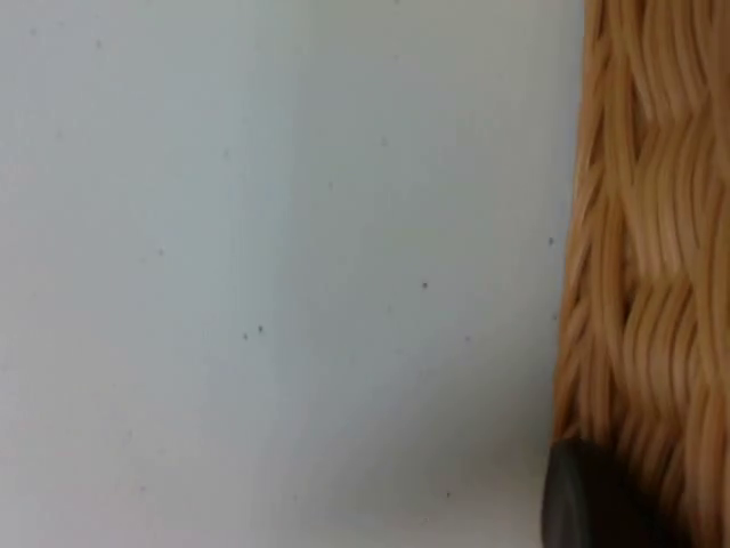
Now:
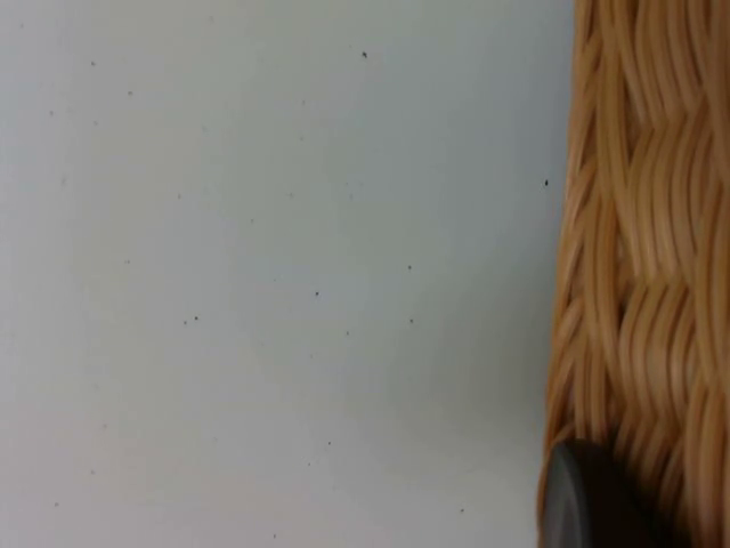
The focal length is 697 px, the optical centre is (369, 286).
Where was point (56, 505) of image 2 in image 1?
out of view
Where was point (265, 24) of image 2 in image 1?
out of view
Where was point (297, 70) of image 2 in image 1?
out of view
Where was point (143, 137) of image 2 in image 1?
[187, 66]
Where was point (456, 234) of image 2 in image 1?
hidden
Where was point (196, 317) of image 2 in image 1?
[273, 324]
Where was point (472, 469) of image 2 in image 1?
hidden
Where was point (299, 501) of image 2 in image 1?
out of view
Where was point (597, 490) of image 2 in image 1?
on the gripper
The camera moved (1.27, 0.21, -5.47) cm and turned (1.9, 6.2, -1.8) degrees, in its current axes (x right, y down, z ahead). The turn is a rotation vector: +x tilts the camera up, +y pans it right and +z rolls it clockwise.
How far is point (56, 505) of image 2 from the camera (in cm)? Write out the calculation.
Match in image 1: out of view, so can't triangulate
Depth by eye ≈ 16.2 cm
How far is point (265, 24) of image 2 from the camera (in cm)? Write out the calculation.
Match in image 1: out of view, so can't triangulate
Depth by eye ≈ 17.8 cm
